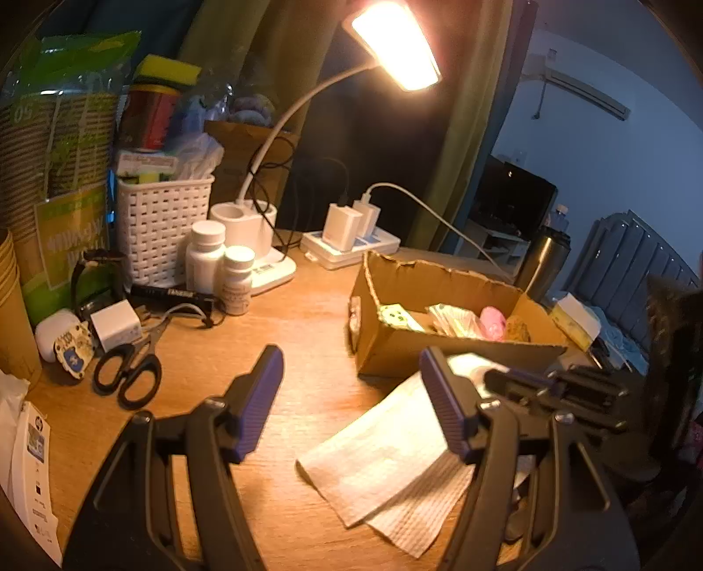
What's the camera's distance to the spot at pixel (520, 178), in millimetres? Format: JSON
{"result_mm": 1508}
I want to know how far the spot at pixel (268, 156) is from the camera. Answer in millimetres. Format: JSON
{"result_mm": 316}
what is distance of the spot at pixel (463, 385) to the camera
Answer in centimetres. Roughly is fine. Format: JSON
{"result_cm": 8}
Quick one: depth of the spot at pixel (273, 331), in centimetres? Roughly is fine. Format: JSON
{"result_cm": 24}
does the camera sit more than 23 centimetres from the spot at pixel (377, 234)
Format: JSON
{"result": true}
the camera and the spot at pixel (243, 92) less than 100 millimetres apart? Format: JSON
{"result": false}
